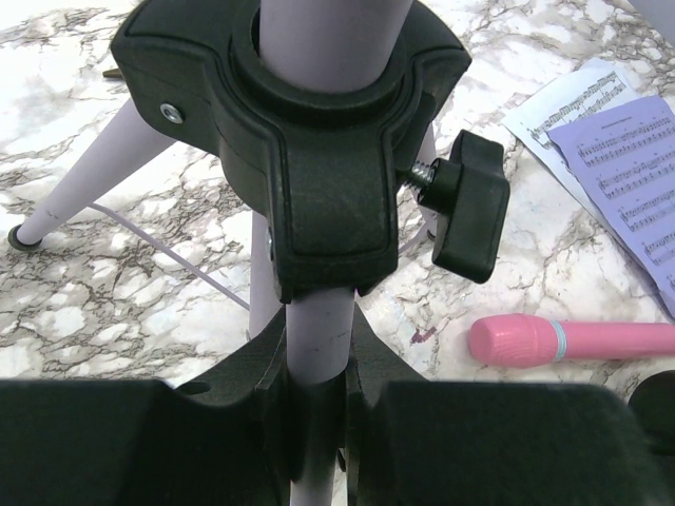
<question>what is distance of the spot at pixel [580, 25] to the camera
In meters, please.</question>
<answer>0.557</answer>
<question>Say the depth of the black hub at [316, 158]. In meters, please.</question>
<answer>0.060</answer>
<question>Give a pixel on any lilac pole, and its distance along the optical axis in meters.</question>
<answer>[316, 327], 0.078 metres</answer>
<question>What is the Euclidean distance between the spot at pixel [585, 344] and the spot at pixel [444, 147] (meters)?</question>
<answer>0.227</answer>
